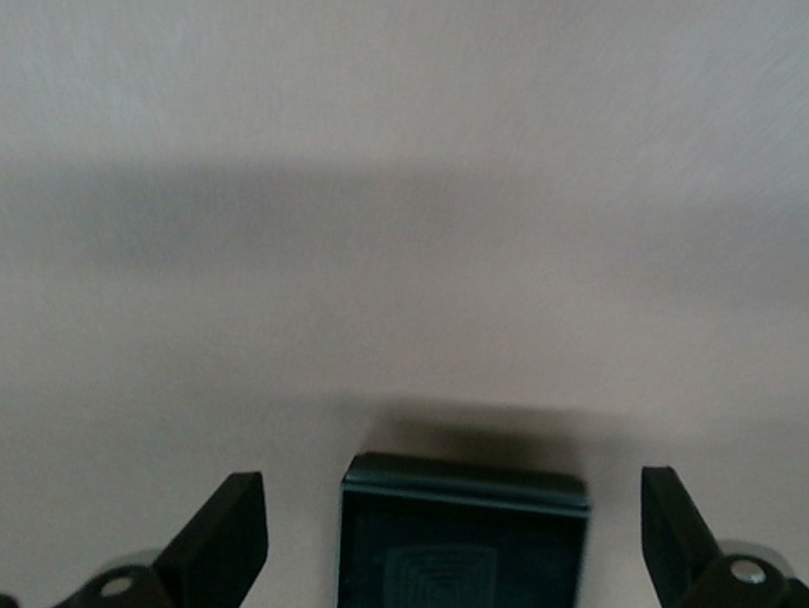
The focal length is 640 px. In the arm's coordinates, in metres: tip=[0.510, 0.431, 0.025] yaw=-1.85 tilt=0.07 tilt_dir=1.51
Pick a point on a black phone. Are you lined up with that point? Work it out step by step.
Black phone: pixel (464, 552)
Going straight down, the gripper lands at: (465, 435)
Offset right in the image ~ 0.001 m
Offset up in the image ~ -0.028 m
Image right, in the arm's axes = (cos(yaw), sin(yaw)) = (cos(-1.85), sin(-1.85)) = (-0.276, -0.961)
Image up, in the arm's axes = (-sin(yaw), cos(yaw)) = (0.961, -0.276)
Move = offset right * image right + offset up * image up = 0.001 * (-0.276, -0.961) + (-0.028) * (0.961, -0.276) = (-0.027, 0.007) m
Target = tip + move = (0.510, 0.431) + (-0.027, 0.007) = (0.483, 0.438) m
Length of the move = sqrt((-0.027)**2 + 0.007**2) = 0.028 m
Lined up (within 0.02 m)? 0.028 >= 0.02, so no
